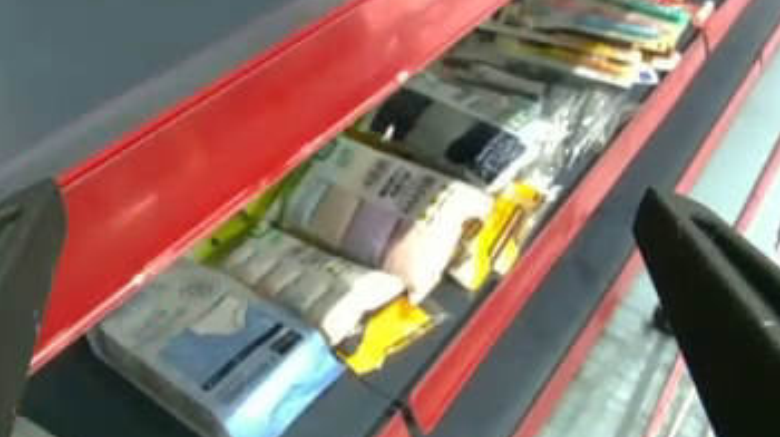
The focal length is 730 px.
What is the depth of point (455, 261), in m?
0.716
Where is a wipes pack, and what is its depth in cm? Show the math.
Location: (215, 351)
Opposite edges: (169, 411), (259, 297)
Size in the image = √((259 − 169)² + (411 − 297)²) = 145 px
True size ≈ 12.4 cm
Distance from the camera = focal length × true size ÷ size in the image = 730 × 12.4 ÷ 145 = 62.4 cm
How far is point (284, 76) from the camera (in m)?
0.246
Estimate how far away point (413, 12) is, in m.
0.295
